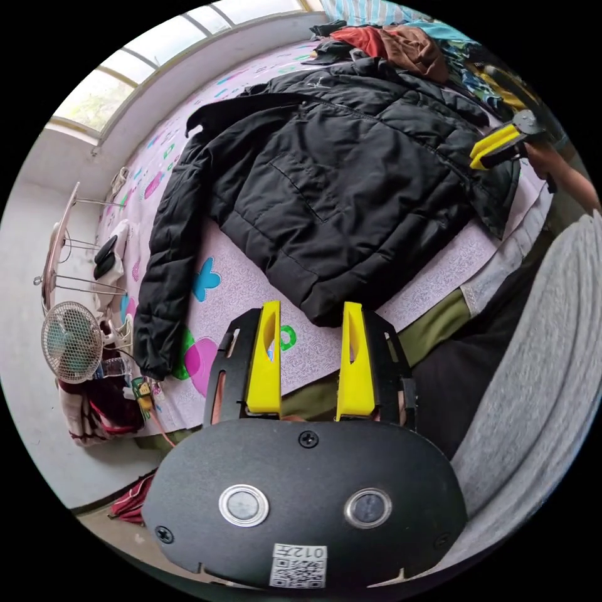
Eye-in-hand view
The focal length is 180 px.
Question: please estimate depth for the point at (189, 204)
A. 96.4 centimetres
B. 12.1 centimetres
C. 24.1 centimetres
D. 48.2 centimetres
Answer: C. 24.1 centimetres

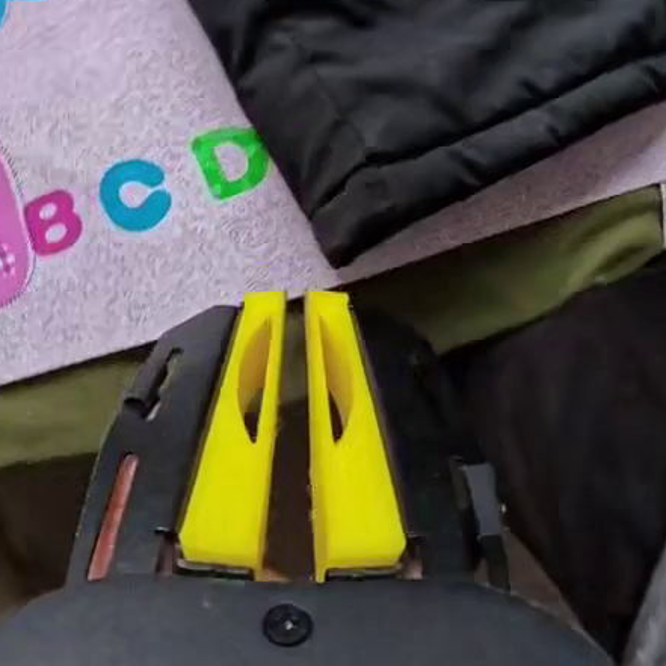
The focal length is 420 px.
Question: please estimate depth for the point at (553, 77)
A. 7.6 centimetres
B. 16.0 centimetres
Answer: B. 16.0 centimetres

